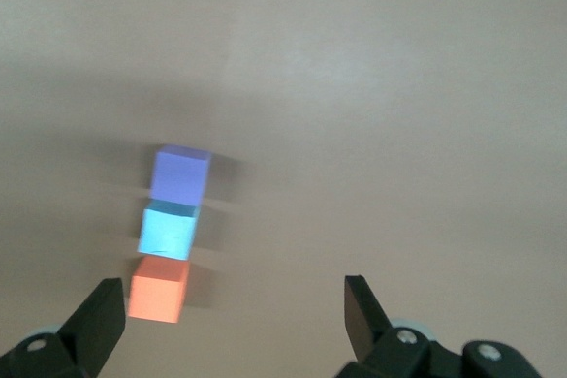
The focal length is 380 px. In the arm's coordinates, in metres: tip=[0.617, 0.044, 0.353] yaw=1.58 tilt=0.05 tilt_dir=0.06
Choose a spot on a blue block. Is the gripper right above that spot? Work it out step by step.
Blue block: pixel (170, 223)
Going straight down, the gripper lands at: (247, 147)
Error right in the image ≈ -0.098 m
Error up in the image ≈ -0.086 m
Image right, in the arm's axes = (cos(yaw), sin(yaw)) = (cos(1.58), sin(1.58)) = (-0.009, 1.000)
Image up, in the arm's axes = (-sin(yaw), cos(yaw)) = (-1.000, -0.009)
Move = error right × image right + error up × image up = -0.098 × (-0.009, 1.000) + (-0.086) × (-1.000, -0.009) = (0.087, -0.097) m
Target = tip + move = (0.617, 0.044) + (0.087, -0.097) = (0.704, -0.053) m
Distance to move = √(0.087² + (-0.097)²) = 0.130 m
Lined up (within 0.02 m)? 0.130 ≥ 0.02, so no
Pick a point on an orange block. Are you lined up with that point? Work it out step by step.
Orange block: pixel (161, 276)
Going straight down, the gripper lands at: (247, 147)
Error right in the image ≈ -0.117 m
Error up in the image ≈ -0.164 m
Image right, in the arm's axes = (cos(yaw), sin(yaw)) = (cos(1.58), sin(1.58)) = (-0.009, 1.000)
Image up, in the arm's axes = (-sin(yaw), cos(yaw)) = (-1.000, -0.009)
Move = error right × image right + error up × image up = -0.117 × (-0.009, 1.000) + (-0.164) × (-1.000, -0.009) = (0.165, -0.116) m
Target = tip + move = (0.617, 0.044) + (0.165, -0.116) = (0.782, -0.072) m
Distance to move = √(0.165² + (-0.116)²) = 0.202 m
Lined up (within 0.02 m)? 0.202 ≥ 0.02, so no
